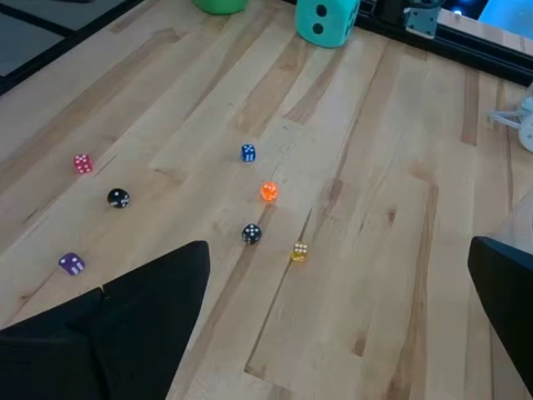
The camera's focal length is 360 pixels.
sideways offset of the orange die at (269,189) from fingertips (cm) ... left: 5.6
the blue die at (247,149) left or right of hand ... left
fingers to the blue die at (247,149) forward along the approach axis (cm) ... 29.2
